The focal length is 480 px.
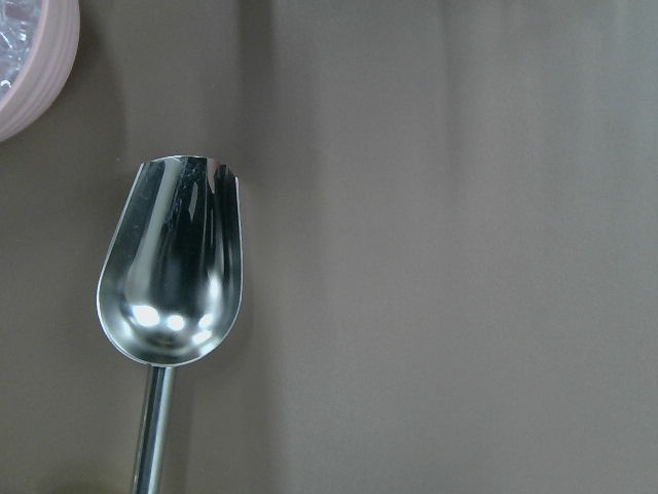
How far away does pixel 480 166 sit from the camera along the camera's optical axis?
13.72 inches

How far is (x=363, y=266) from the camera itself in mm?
356

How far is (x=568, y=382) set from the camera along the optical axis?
0.360 m

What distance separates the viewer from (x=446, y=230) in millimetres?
352

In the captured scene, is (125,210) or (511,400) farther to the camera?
(511,400)

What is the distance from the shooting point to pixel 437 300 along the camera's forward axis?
356mm

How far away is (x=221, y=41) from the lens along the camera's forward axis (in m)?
0.345

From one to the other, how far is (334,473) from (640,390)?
24.1cm

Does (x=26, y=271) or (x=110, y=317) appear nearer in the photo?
(x=110, y=317)

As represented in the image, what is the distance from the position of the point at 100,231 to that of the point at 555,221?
339 mm

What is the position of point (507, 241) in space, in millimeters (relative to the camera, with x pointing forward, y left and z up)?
(352, -131, 3)

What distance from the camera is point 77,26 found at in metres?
0.309

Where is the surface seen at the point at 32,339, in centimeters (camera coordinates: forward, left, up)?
(36.3, 22.8, -7.2)

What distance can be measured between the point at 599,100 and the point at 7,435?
515mm

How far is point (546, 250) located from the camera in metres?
0.352

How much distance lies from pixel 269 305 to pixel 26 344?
0.190 m

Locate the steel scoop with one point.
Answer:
[175,267]

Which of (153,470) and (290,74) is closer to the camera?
(153,470)
